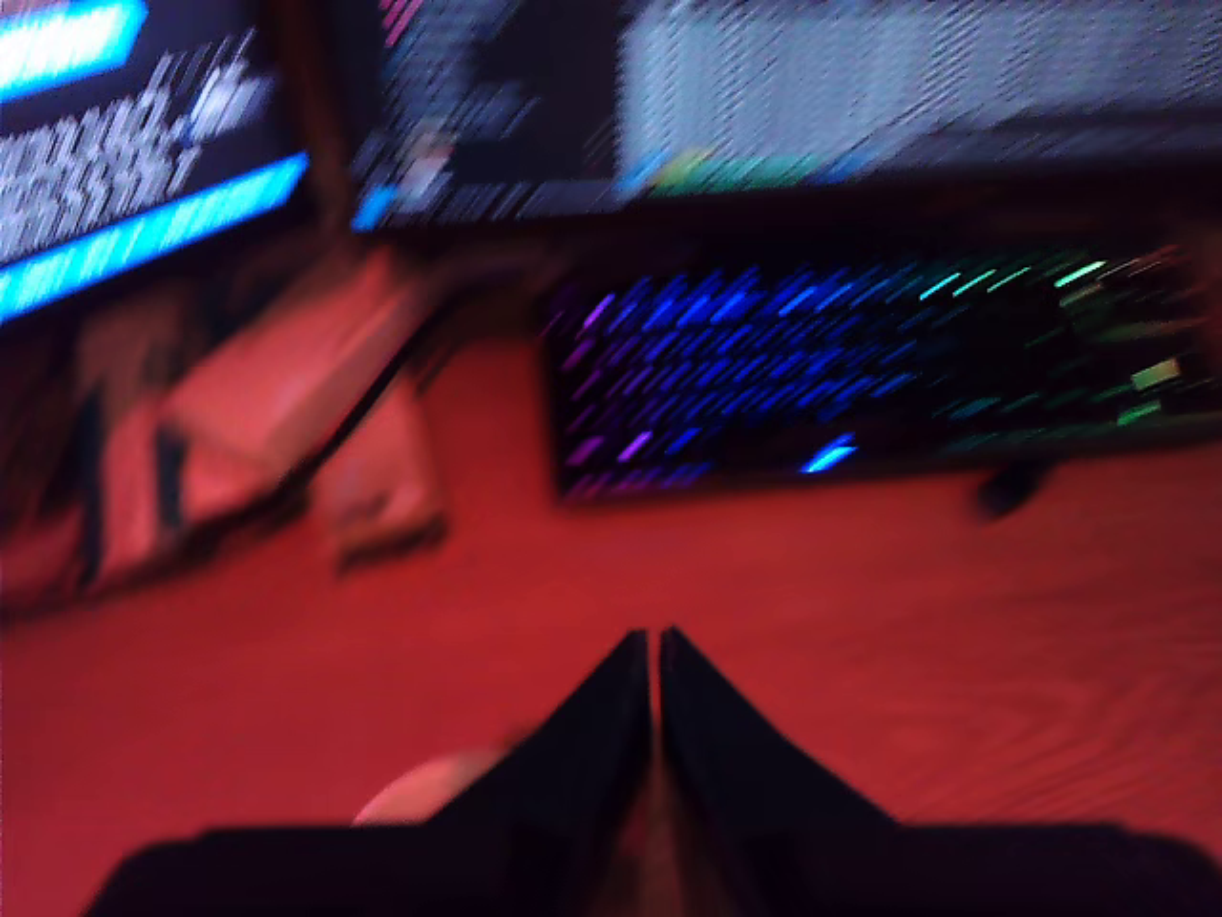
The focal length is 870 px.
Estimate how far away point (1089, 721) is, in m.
0.392
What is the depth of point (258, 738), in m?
0.388
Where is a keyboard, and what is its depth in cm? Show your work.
Location: (732, 371)
Edge pixels: (551, 388), (1205, 331)
Apparent span = sqrt((1205 - 551)^2 + (388 - 331)^2) = 656 px
Actual span ≈ 37.1 cm
Distance = focal length * actual span / apparent span = 870 * 37.1 / 656 = 49.2 cm
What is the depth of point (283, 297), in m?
0.493
